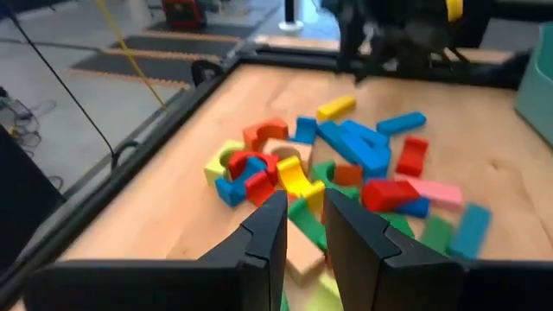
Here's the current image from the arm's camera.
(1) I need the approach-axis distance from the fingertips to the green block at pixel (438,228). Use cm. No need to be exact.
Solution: 15
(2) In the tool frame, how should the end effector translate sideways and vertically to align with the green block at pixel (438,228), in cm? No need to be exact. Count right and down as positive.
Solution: [15, 11]
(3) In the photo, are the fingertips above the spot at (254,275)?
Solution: yes
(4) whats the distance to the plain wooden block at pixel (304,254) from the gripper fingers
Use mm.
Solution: 163
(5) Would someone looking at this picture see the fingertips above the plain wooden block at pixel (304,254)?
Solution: yes
